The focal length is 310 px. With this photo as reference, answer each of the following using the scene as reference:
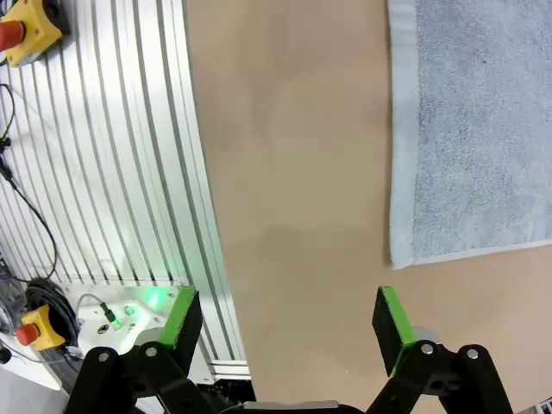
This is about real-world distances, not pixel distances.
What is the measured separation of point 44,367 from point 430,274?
2.664 feet

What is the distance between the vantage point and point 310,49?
17.3 cm

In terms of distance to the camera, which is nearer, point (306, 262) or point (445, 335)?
point (306, 262)

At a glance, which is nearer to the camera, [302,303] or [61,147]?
[302,303]

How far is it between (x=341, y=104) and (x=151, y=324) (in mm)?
408

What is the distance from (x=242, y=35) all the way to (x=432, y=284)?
24.1 centimetres

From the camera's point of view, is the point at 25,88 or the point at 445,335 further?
the point at 25,88

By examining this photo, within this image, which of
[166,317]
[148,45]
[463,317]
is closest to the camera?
[463,317]

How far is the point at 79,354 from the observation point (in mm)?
530

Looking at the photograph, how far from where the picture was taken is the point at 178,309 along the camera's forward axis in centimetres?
11.3

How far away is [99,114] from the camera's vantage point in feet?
1.085

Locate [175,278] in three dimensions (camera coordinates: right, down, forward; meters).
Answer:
(-0.146, 0.091, 0.426)

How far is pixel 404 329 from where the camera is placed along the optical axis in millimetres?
100

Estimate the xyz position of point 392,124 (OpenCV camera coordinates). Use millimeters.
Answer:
(75, -59, 189)

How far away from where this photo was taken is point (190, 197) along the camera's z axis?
371mm

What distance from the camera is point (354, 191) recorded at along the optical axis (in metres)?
0.211

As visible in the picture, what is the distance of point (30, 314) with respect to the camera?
436 millimetres

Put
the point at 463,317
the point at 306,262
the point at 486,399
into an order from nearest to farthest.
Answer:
the point at 486,399
the point at 306,262
the point at 463,317

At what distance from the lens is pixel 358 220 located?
0.723ft

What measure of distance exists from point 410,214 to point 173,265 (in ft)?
1.059

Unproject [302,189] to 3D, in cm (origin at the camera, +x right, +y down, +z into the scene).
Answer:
(1.7, -1.7, 21.3)

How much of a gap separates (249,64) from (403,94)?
0.327 feet

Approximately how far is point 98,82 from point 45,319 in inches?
17.26
